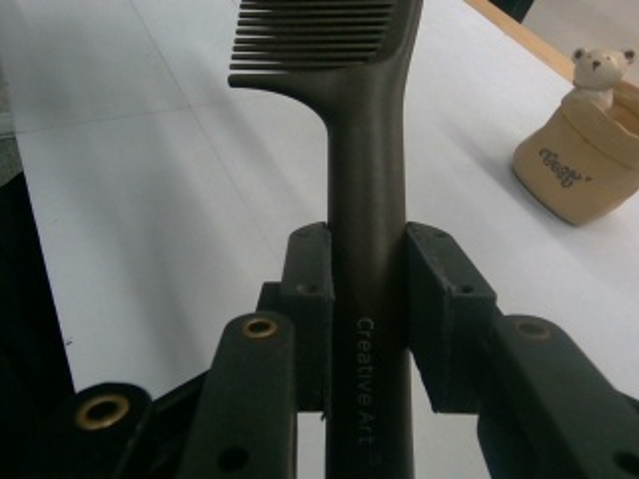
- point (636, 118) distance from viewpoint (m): 0.30
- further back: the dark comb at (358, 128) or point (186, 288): point (186, 288)
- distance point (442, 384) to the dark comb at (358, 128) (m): 0.05
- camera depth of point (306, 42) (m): 0.10
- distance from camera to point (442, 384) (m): 0.07
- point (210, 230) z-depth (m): 0.25
